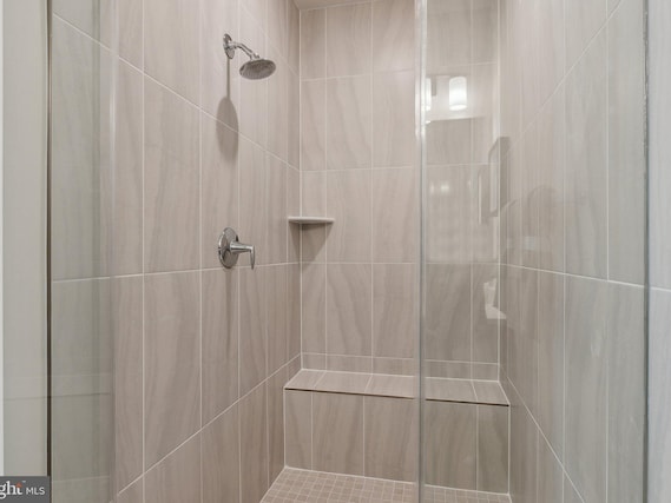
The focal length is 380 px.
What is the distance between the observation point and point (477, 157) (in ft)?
2.56

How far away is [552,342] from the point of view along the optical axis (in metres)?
0.69

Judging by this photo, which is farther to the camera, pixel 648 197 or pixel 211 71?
pixel 211 71

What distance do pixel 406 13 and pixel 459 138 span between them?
1470 mm

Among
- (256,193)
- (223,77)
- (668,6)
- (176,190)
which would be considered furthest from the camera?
(256,193)

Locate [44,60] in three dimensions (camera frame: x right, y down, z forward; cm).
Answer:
(-43, -28, 58)

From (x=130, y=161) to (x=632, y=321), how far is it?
0.99 metres

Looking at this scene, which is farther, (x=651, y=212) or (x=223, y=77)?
(x=223, y=77)

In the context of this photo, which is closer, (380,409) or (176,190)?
(176,190)

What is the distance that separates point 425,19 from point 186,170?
0.72 meters

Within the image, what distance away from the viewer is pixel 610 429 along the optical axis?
541 mm

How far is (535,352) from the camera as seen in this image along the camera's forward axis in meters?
0.73

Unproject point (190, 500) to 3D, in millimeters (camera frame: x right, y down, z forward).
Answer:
(-407, 701, 1091)

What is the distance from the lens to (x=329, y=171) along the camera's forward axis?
6.59 ft

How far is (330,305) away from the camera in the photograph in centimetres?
200

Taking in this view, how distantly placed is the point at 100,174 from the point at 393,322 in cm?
152

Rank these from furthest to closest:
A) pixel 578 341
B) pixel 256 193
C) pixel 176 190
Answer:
pixel 256 193, pixel 176 190, pixel 578 341

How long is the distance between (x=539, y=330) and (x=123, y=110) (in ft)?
3.25

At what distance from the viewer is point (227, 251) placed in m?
1.29

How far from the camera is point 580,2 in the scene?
0.60 m

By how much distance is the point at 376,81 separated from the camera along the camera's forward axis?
6.38ft

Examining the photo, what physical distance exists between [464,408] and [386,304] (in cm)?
113

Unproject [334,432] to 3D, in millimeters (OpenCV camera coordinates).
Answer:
(-4, 846, 1787)
